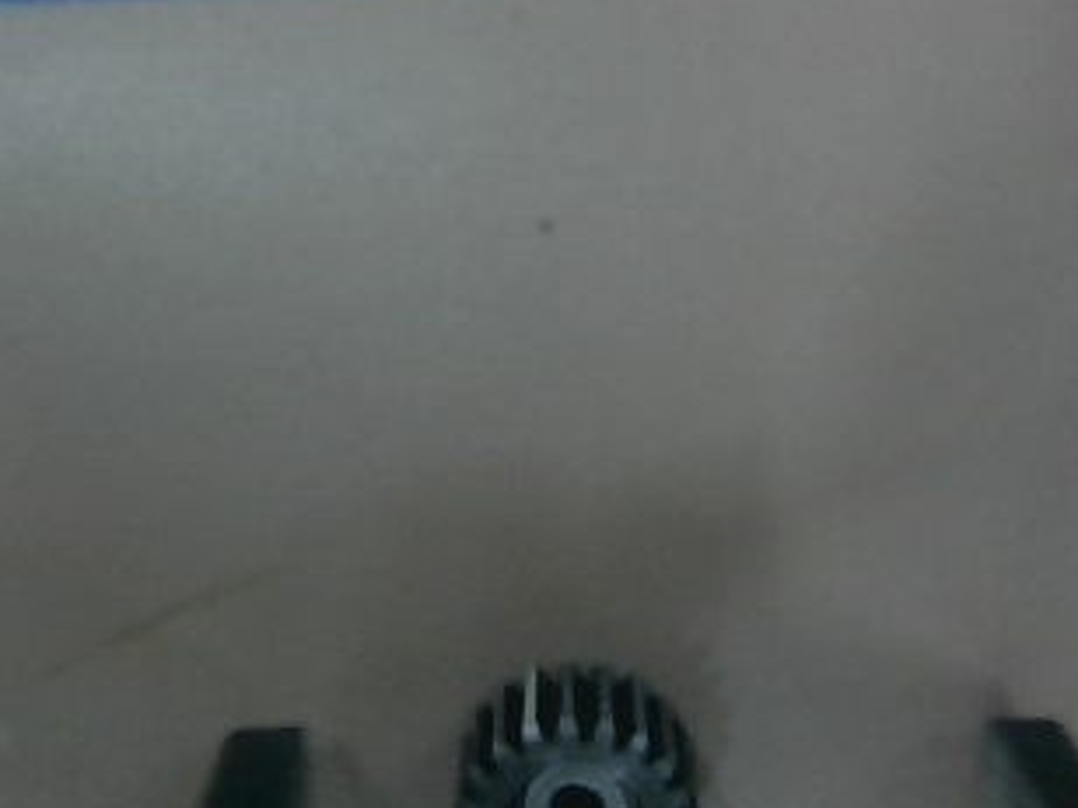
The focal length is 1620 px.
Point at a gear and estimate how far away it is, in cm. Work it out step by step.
Location: (579, 778)
Edge pixels: (456, 799), (694, 799)
Span in the image = 694 - 456 = 238 px
Real span ~ 2.1 cm
Distance from the camera = focal length * real span / span in the image = 1620 * 2.1 / 238 = 14.3 cm
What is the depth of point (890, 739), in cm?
15.0
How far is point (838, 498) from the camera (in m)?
0.145
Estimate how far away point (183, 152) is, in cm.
14.0
